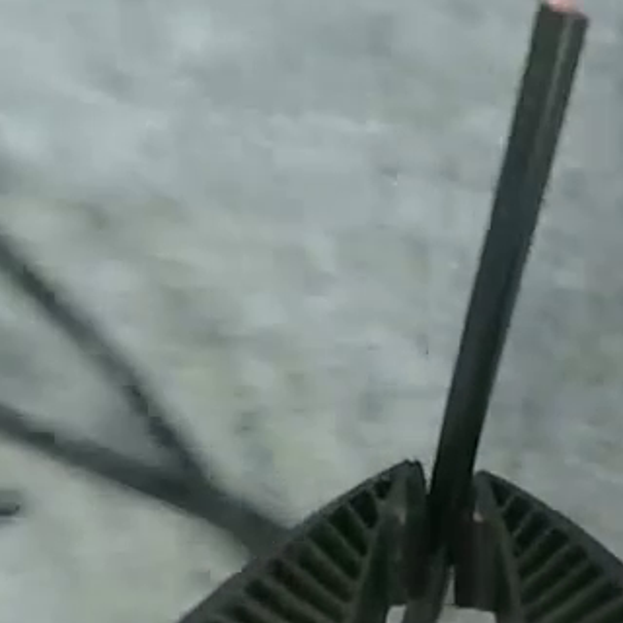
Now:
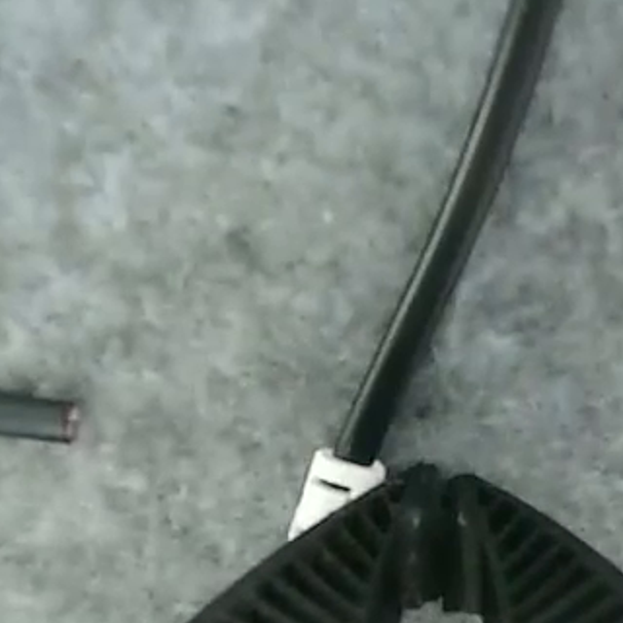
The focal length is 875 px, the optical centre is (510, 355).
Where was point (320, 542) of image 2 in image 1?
on the gripper
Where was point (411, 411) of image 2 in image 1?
out of view
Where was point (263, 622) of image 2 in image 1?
on the gripper
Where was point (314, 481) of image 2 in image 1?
out of view
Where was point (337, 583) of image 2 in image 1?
on the gripper
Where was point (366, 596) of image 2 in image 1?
on the gripper
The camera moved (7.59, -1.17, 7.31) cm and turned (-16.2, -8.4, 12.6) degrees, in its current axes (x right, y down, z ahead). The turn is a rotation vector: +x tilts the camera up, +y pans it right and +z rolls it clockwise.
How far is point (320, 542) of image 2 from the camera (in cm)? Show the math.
Same point in image 1: it moves with the camera, so can't triangulate
Depth by eye ~ 10.5 cm
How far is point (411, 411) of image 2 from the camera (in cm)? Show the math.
Same point in image 1: out of view, so can't triangulate
Depth by eye ~ 11.6 cm
